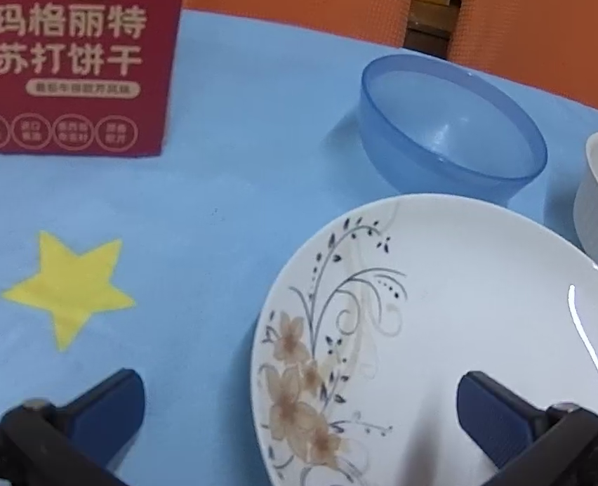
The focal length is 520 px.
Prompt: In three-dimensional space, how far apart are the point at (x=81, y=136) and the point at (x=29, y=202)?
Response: 38 millimeters

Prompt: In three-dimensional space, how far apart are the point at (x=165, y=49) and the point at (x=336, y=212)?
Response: 102 millimeters

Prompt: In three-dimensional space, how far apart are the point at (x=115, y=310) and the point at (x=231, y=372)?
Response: 47 millimeters

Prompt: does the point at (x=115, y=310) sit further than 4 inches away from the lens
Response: yes

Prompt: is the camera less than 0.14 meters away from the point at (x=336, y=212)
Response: no

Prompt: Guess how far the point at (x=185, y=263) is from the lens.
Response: 197 millimeters

